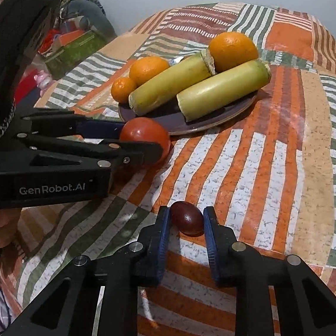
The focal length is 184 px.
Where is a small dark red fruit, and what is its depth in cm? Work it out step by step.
Position in the image: (187, 217)
Edges: (185, 201), (188, 236)
Size in pixels = sqrt((188 - 185)^2 + (236 - 201)^2) = 35 px
True size ≈ 2.4 cm
Distance = focal length * true size / size in pixels = 184 * 2.4 / 35 = 12.6 cm
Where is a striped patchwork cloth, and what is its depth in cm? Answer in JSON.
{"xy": [292, 156], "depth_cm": 15.5}
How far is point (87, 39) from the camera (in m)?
1.070
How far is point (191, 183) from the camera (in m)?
0.144
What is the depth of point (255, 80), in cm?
17.2
